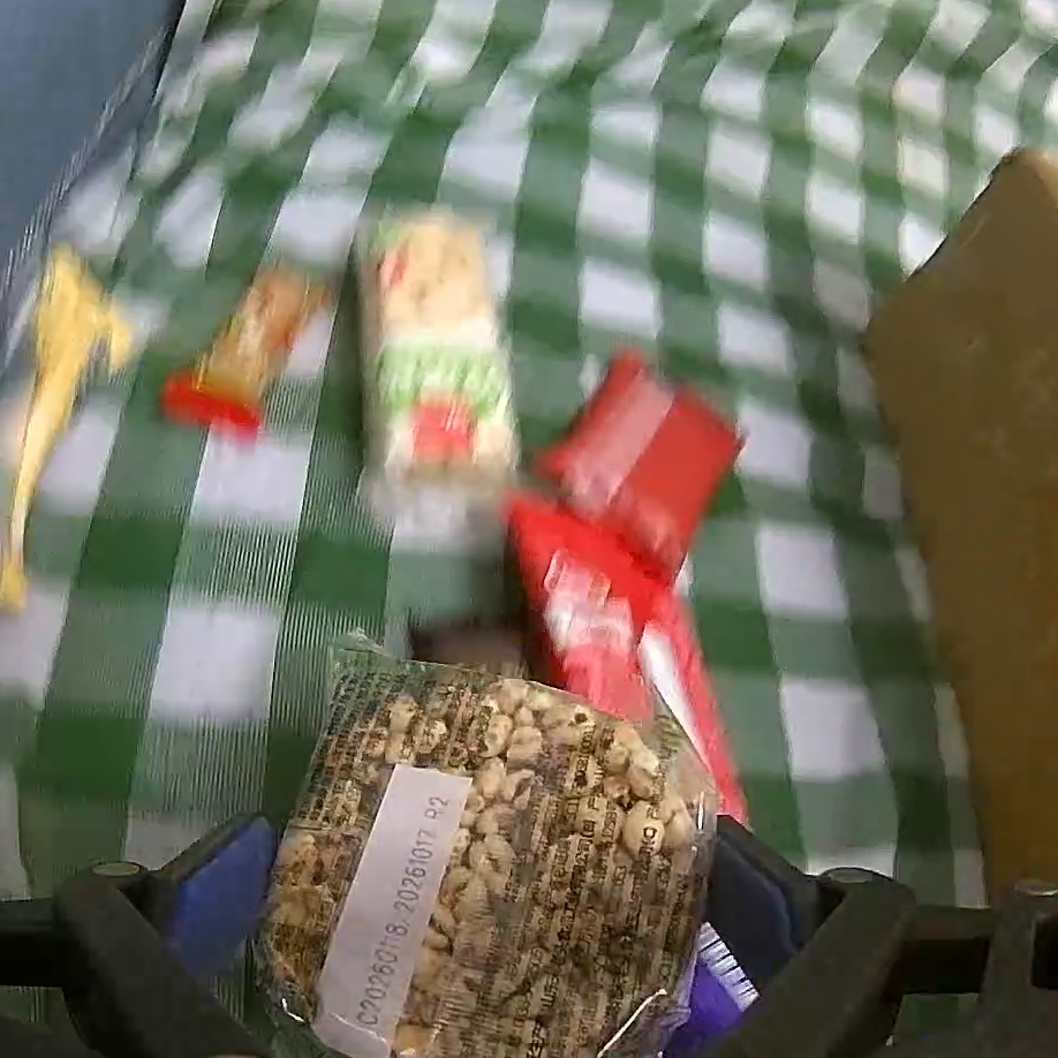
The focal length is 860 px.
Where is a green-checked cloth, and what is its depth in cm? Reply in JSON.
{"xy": [629, 83], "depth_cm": 36.1}
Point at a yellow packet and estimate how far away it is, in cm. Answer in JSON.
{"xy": [59, 394], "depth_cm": 20.3}
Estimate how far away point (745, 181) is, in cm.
36.9
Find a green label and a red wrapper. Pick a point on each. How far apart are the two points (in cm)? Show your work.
Green label: at (439, 371), depth ~ 24.0 cm
Red wrapper: at (647, 452), depth ~ 27.1 cm
Difference across the image ~ 6.8 cm
Depth difference = 27.1 - 24.0 = 3.1 cm
Straight-line distance = sqrt(difference across the image**2 + depth difference**2) = sqrt(6.8**2 + 3.1**2) = 7.5 cm
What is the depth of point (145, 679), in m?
0.20
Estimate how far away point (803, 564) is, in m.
0.28
